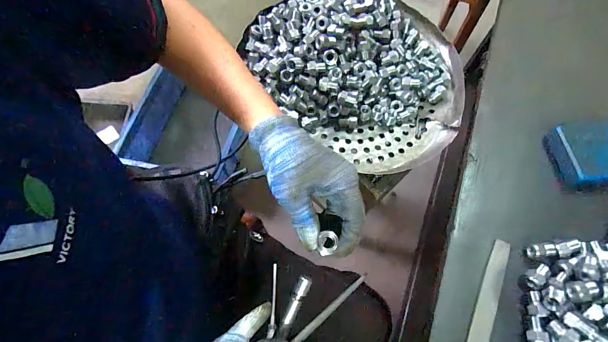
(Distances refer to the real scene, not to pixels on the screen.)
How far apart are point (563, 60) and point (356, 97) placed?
692 millimetres

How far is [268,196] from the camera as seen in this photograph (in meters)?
1.083

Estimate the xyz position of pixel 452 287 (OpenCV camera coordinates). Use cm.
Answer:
(18.7, 14.5, 39.4)

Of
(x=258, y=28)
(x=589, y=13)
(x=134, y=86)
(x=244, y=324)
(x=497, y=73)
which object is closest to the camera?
(x=244, y=324)

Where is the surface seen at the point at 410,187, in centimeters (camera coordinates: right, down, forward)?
(33.9, 5.1, 100.7)

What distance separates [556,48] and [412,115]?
58.4 cm

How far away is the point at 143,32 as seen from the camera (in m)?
0.267

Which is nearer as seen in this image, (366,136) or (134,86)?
(366,136)

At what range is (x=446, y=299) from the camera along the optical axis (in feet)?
1.282

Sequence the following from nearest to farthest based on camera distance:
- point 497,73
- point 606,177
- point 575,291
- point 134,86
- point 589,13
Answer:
point 575,291
point 606,177
point 589,13
point 497,73
point 134,86

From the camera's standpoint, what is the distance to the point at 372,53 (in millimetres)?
534

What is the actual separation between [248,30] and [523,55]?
2.472ft

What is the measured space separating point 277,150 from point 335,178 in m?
0.054

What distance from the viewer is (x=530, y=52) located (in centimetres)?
83.0

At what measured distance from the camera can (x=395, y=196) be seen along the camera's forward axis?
101.9 cm

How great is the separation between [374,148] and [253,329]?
0.360 metres

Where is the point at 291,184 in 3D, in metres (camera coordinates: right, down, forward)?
(-0.010, 0.011, 0.267)

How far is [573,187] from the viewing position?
441 mm

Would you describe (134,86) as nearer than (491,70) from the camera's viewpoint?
No

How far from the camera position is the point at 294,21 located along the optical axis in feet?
1.731

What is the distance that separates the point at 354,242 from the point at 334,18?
16.01 inches

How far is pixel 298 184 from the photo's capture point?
0.879ft

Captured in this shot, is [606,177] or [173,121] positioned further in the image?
[173,121]
